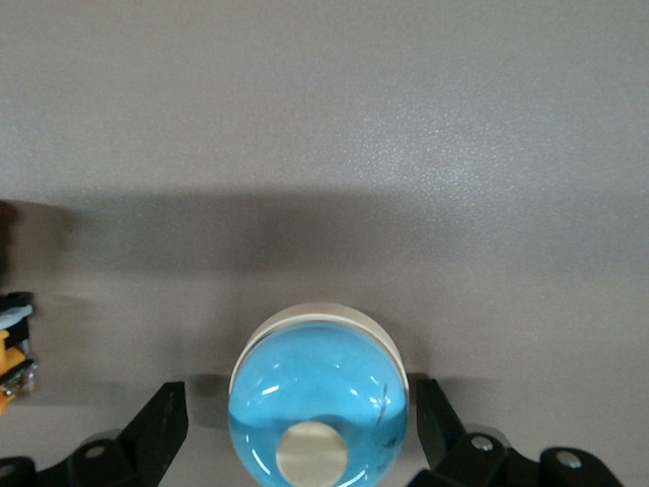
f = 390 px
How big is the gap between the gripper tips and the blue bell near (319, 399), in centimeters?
about 5.4 centimetres
